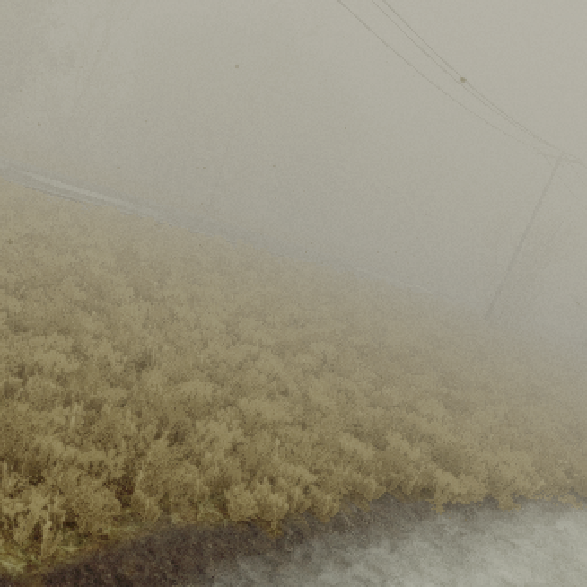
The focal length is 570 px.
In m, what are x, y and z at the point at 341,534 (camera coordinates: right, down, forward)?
(0.59, 3.07, 7.47)

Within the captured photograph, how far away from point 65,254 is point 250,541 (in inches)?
406

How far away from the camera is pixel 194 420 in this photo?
8.28 meters

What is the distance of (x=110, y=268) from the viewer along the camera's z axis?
14.0 metres

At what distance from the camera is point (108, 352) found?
27.5 feet

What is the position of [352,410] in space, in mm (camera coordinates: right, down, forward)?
(1029, 2085, 10461)

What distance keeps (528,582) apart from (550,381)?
55.0ft

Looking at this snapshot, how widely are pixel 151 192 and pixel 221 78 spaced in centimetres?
2181

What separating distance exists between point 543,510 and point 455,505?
8.39 ft

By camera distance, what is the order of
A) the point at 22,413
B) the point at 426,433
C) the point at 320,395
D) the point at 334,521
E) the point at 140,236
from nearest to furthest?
the point at 22,413 < the point at 334,521 < the point at 320,395 < the point at 426,433 < the point at 140,236

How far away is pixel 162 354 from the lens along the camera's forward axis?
10195mm

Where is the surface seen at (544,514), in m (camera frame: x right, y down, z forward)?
(4.61, 4.08, 11.06)

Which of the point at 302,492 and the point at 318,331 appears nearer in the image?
the point at 302,492

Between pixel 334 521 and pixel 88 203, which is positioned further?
pixel 88 203

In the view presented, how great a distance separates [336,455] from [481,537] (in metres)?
2.67

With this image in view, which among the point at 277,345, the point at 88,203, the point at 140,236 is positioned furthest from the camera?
the point at 88,203

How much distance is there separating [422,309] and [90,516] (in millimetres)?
27117

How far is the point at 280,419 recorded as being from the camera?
9322 millimetres

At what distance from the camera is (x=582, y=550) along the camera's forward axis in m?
10.3

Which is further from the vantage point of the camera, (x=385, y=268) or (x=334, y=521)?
(x=385, y=268)

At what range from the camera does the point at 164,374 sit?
30.3 feet
